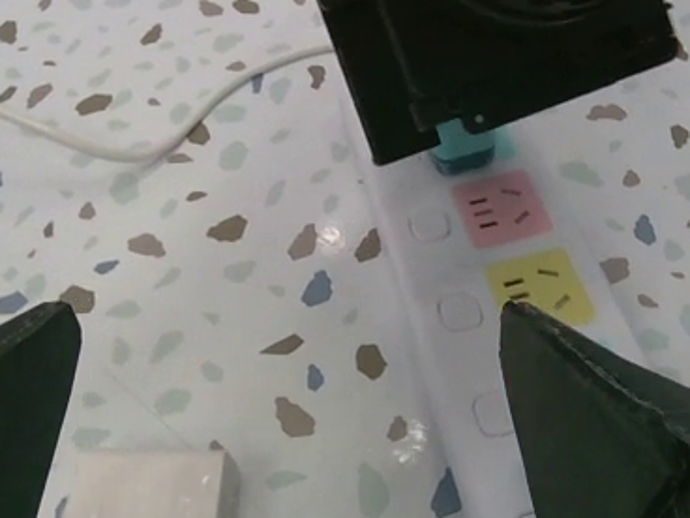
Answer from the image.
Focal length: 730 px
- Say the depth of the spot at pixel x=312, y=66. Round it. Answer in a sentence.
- From the lens, the spot at pixel x=312, y=66 is about 41 cm away.
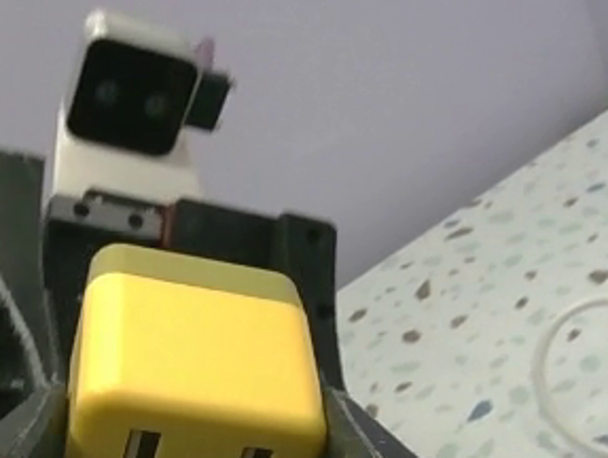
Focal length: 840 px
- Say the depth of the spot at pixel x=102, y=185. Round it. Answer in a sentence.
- From the lens, the spot at pixel x=102, y=185 is about 29 cm away.
